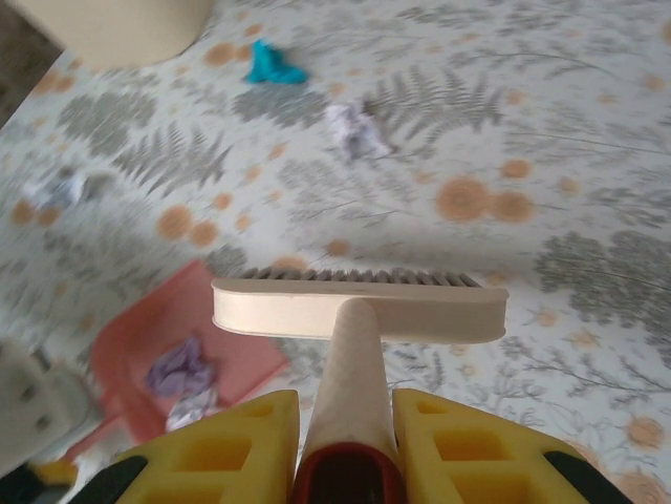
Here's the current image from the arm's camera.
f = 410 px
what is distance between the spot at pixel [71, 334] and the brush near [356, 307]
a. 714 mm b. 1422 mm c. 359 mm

c

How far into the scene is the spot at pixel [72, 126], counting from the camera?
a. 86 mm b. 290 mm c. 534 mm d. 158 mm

c

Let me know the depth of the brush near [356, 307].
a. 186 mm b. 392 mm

a

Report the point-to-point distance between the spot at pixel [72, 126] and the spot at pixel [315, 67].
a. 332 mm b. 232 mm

a

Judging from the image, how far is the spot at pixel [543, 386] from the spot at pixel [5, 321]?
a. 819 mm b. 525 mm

b

